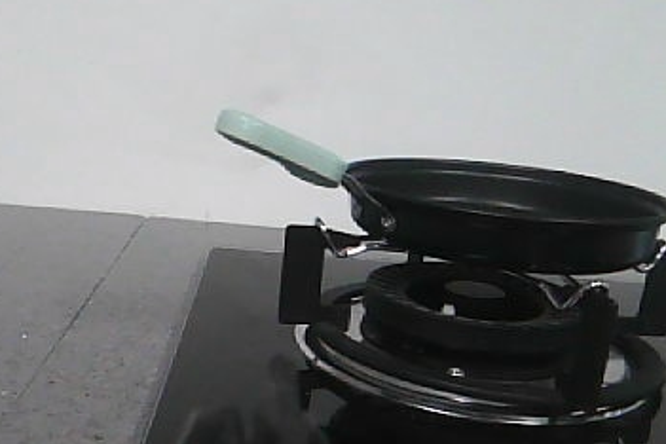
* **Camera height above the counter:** 171 millimeters
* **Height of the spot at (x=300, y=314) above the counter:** 25 millimeters
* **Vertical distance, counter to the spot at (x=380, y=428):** 0 millimeters
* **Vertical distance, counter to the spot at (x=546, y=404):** 15 millimeters
